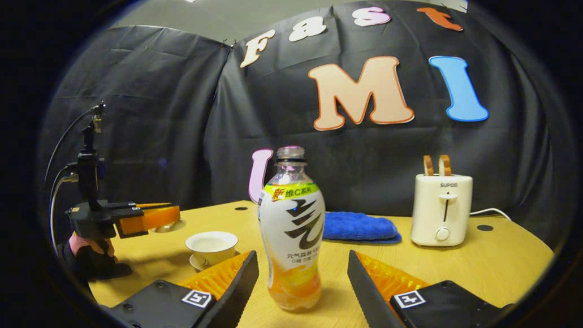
> Farther one, point (217, 175) or point (188, 287)? Return JSON.
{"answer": "point (217, 175)"}
> Farther one, point (386, 120) or point (210, 135)? Return JSON.
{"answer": "point (210, 135)"}
> Farther one, point (339, 150) or point (391, 247)? Return JSON.
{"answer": "point (339, 150)"}
> Is point (396, 159) more than 27 centimetres from where the picture was taken? Return JSON.
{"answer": true}
